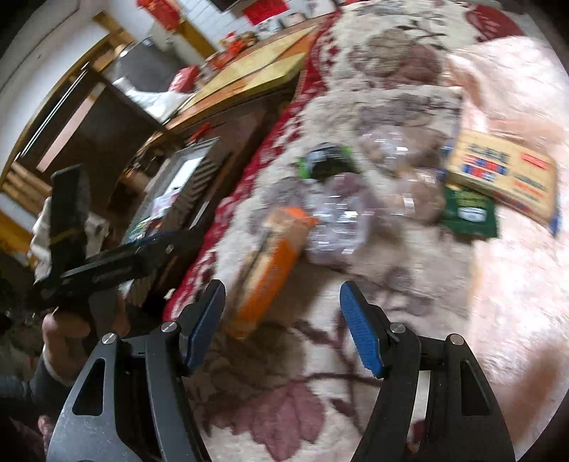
**Next: point (233, 266) or point (186, 69), which is closer to the camera?**
The closer one is point (233, 266).

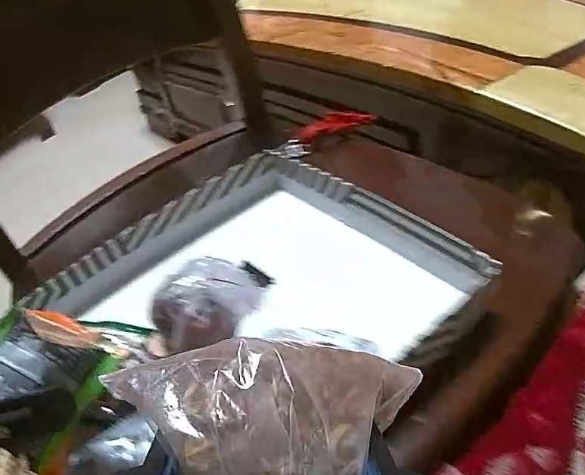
**Next: point (171, 346) or point (158, 135), which is closer to the camera?**
The closer one is point (171, 346).

